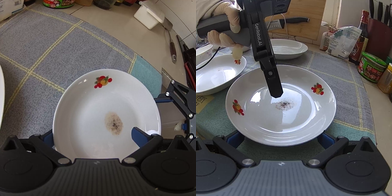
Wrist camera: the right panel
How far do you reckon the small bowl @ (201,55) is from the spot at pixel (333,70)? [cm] 41.0 cm
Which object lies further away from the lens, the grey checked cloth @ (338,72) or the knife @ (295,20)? the knife
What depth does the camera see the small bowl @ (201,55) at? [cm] 23.8 cm
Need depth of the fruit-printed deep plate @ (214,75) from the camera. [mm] 232 mm
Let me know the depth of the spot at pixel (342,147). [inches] 2.8 in
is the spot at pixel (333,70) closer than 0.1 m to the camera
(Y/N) N
